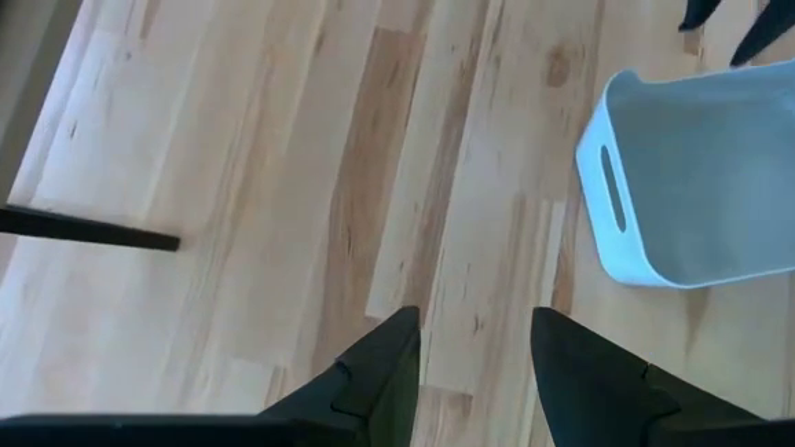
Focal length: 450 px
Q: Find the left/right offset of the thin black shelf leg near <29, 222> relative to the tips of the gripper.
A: 21 cm to the left
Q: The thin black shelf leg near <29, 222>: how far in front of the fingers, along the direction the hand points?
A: 11 cm
